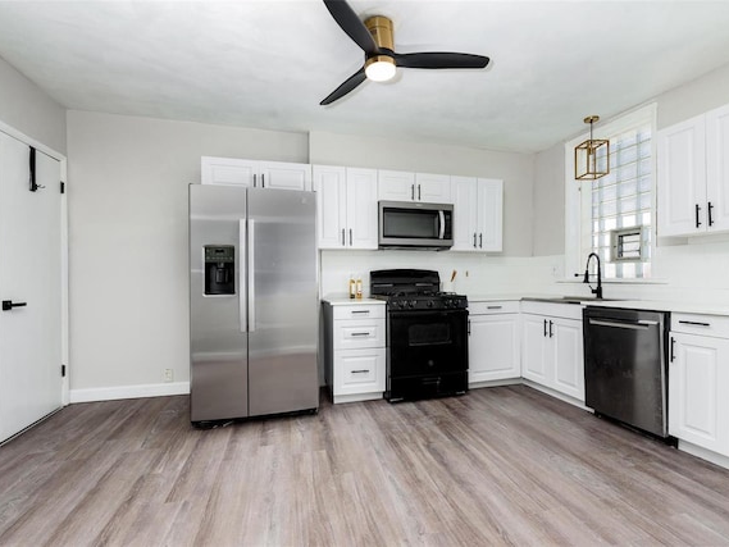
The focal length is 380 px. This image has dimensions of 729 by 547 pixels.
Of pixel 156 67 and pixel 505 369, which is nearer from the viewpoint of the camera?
pixel 156 67

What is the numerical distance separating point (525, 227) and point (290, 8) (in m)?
3.55

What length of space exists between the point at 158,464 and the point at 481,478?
1.95m

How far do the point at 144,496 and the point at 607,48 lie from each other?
384cm

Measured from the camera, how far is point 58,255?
3.36 meters

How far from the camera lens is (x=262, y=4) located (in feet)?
6.81

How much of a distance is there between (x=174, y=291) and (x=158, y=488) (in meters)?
2.06

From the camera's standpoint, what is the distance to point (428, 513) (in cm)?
181

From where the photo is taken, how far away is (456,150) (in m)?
4.36

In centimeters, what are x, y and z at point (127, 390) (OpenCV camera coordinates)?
(-223, 110, 362)

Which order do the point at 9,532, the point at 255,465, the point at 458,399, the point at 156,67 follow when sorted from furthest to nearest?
the point at 458,399, the point at 156,67, the point at 255,465, the point at 9,532

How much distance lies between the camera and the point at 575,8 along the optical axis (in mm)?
2047

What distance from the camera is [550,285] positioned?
424 cm

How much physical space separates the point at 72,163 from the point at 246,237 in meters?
1.99

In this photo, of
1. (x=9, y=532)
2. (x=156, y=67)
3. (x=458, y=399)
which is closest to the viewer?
(x=9, y=532)

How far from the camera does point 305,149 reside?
4056mm

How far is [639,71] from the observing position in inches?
106

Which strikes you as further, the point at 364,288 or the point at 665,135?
the point at 364,288

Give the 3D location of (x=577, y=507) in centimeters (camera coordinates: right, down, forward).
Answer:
(105, 116, 182)

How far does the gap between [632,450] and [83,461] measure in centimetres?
351

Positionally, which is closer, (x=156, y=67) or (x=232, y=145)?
(x=156, y=67)

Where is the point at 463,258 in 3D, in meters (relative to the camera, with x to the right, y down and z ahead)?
(1.15, -0.18, 4.33)

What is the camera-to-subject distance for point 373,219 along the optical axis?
148 inches
